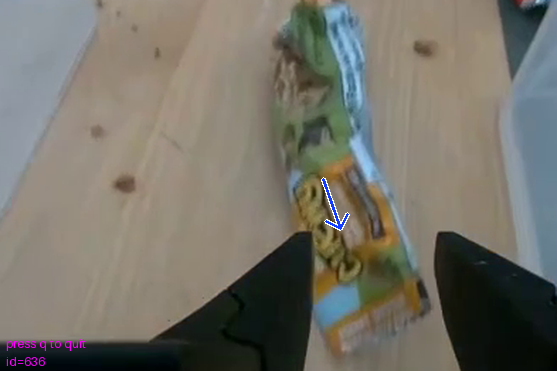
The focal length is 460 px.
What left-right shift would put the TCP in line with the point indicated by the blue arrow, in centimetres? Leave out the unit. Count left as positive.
+0.8
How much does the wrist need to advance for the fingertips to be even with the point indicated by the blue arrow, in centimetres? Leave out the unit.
1.8
